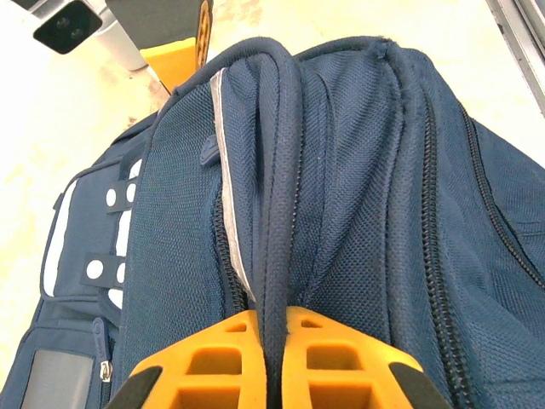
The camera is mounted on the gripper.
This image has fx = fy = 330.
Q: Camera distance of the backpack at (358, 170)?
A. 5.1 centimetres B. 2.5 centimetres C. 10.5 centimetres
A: C. 10.5 centimetres
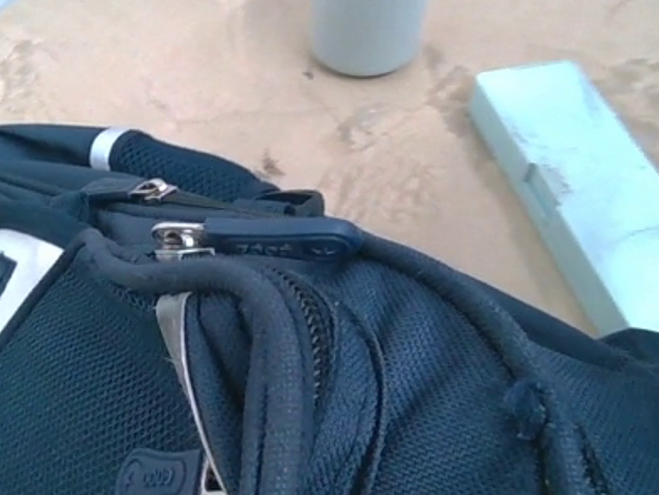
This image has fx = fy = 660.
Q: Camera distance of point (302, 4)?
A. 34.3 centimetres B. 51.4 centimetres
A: B. 51.4 centimetres
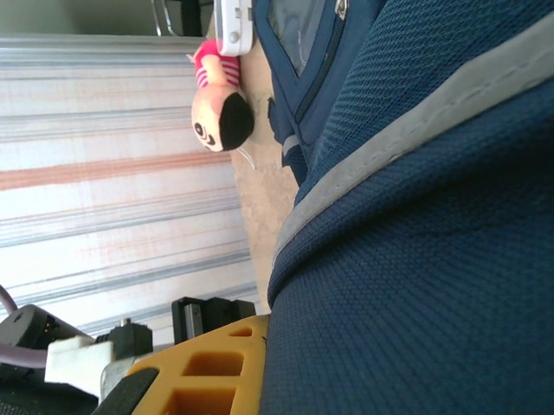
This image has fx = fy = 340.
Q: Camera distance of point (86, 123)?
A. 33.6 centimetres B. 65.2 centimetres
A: B. 65.2 centimetres
